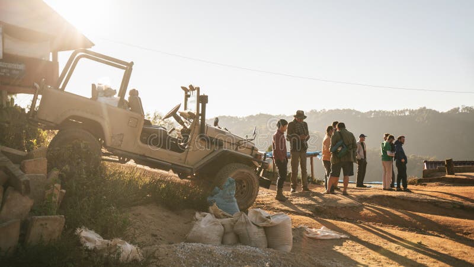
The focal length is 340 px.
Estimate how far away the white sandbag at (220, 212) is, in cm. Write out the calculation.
Edges: (212, 204), (232, 217)
Actual size ≈ 40.0 cm
Apparent size = √((232 − 212)² + (217 − 204)²) = 24 px
Distance = focal length × actual size / apparent size = 340 × 40.0 / 24 = 566.7 cm
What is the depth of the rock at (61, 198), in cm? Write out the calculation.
Edges: (62, 189), (58, 206)
Actual size ≈ 23.4 cm
Apparent size = √((62 − 58)² + (206 − 189)²) = 17 px
Distance = focal length × actual size / apparent size = 340 × 23.4 / 17 = 468.0 cm
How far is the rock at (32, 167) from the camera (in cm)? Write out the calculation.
Edges: (21, 165), (47, 165)
Actual size ≈ 33.8 cm
Apparent size = 47 − 21 = 26 px
Distance = focal length × actual size / apparent size = 340 × 33.8 / 26 = 442.0 cm
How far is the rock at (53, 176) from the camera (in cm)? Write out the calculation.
Edges: (53, 169), (53, 183)
Actual size ≈ 17.9 cm
Apparent size = 183 − 169 = 14 px
Distance = focal length × actual size / apparent size = 340 × 17.9 / 14 = 434.7 cm
